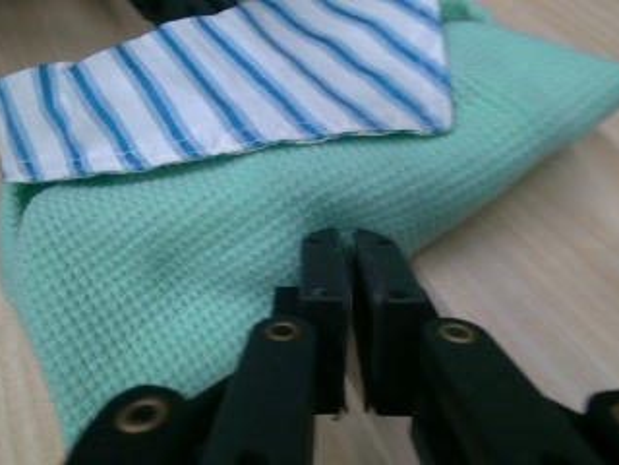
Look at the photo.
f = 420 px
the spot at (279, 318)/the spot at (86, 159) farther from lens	the spot at (86, 159)
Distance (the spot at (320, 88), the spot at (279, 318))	2 inches
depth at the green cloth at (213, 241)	3 inches
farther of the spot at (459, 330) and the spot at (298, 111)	the spot at (298, 111)
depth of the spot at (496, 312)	5 inches
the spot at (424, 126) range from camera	4 inches
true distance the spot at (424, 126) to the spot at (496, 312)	2 inches
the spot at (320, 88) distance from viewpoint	4 inches
